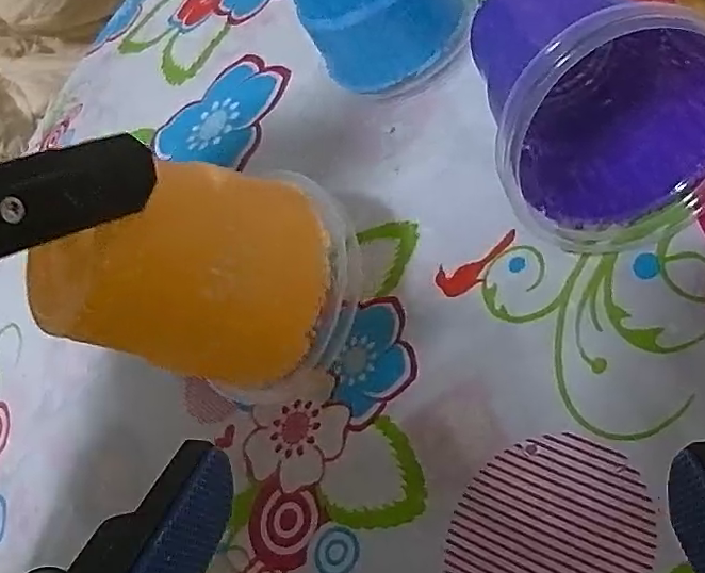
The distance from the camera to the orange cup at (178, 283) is 166 millimeters.
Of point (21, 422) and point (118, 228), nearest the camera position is point (118, 228).
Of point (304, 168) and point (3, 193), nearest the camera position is point (3, 193).
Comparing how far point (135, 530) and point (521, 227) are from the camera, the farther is point (521, 227).
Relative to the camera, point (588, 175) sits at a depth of 198 millimeters.
